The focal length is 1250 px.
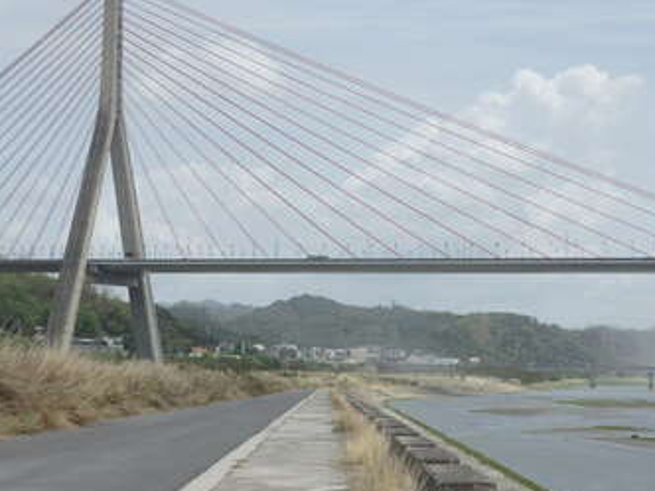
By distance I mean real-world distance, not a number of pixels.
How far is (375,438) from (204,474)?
3.07 m

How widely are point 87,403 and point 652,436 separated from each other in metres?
16.6

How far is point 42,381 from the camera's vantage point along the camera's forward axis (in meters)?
30.0

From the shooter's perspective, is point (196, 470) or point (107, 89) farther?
point (107, 89)

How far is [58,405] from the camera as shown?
3004 cm

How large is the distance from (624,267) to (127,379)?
45569mm

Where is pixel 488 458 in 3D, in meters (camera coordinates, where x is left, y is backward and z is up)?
(-3.32, -25.79, -4.40)

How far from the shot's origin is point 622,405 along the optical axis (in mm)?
75397

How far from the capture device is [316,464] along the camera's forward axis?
1869cm

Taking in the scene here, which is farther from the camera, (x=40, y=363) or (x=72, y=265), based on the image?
(x=72, y=265)

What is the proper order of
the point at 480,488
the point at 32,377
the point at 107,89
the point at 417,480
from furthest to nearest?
1. the point at 107,89
2. the point at 32,377
3. the point at 417,480
4. the point at 480,488

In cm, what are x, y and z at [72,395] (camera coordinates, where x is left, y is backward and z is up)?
(641, -3161, -376)

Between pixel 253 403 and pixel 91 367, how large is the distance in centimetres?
1840

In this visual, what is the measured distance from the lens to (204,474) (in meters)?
16.5

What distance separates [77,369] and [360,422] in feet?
33.8

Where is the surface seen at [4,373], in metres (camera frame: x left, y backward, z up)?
(7.09, -27.73, -2.82)

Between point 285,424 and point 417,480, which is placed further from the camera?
point 285,424

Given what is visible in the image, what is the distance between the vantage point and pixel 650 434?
126 feet

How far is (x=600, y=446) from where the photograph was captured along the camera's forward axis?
32.8m

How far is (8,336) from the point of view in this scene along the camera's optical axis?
32.3 meters

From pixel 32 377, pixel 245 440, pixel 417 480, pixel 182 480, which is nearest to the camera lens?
pixel 417 480

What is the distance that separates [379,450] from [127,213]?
48.6 metres

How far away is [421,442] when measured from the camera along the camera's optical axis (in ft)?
50.5
